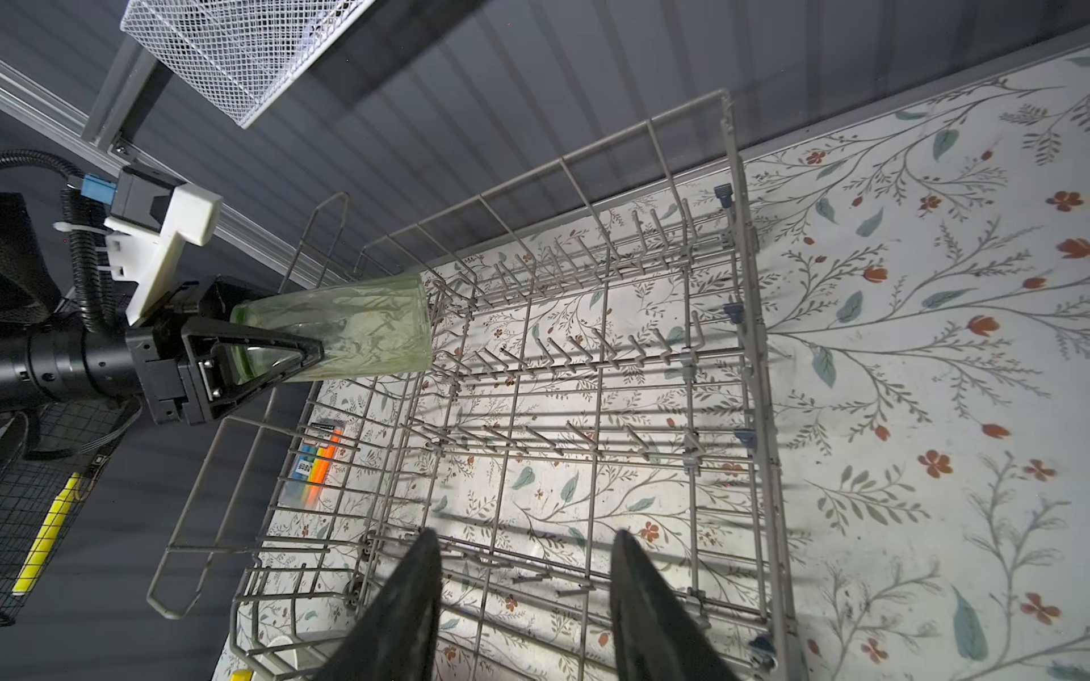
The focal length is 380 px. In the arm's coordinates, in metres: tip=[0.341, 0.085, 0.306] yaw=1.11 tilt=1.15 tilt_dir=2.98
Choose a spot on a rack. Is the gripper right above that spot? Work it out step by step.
Rack: at (531, 403)
Going straight down, the gripper lands at: (724, 588)
Error right in the image ≈ -0.175 m
Error up in the image ≈ 0.191 m
Image right, in the arm's axes = (cos(yaw), sin(yaw)) = (cos(1.11), sin(1.11)) = (0.445, 0.896)
Image up, in the arm's axes = (-sin(yaw), cos(yaw)) = (-0.896, 0.445)
Move = error right * image right + error up * image up = -0.175 * (0.445, 0.896) + 0.191 * (-0.896, 0.445) = (-0.249, -0.072) m
New position = tip + move = (0.341, 0.085) + (-0.249, -0.072) = (0.092, 0.013) m
Length of the move = sqrt((-0.249)^2 + (-0.072)^2) = 0.259 m
Lined up (within 0.02 m)? 0.259 >= 0.02, so no
